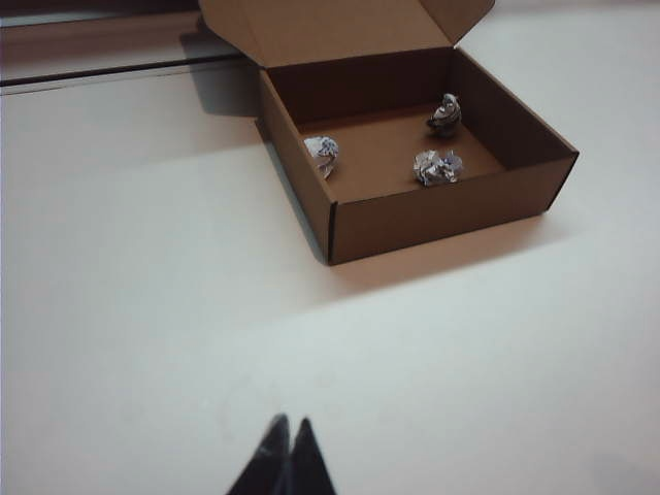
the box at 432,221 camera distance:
35.5 centimetres
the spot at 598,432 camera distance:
27.9 centimetres
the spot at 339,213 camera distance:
31.2 centimetres
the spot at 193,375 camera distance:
28.6 centimetres
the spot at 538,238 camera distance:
38.6 centimetres
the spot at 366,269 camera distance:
35.1 centimetres
